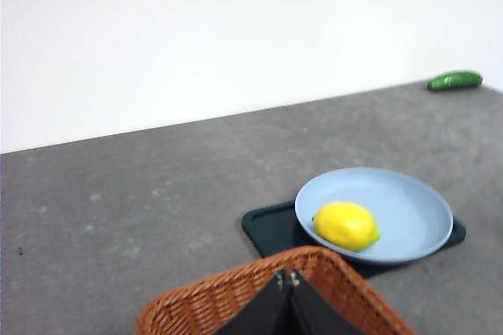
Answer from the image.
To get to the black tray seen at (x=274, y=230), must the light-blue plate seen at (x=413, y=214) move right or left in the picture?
left
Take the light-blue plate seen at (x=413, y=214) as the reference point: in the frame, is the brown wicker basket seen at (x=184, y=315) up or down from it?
down
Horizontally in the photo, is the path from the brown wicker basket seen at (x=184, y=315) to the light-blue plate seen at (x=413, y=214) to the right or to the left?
right
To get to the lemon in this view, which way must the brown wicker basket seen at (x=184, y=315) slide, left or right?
right
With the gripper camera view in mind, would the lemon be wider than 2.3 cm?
yes
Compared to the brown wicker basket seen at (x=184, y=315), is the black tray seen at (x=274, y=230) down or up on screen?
up
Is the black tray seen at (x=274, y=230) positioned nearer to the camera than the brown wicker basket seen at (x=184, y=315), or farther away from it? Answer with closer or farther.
farther
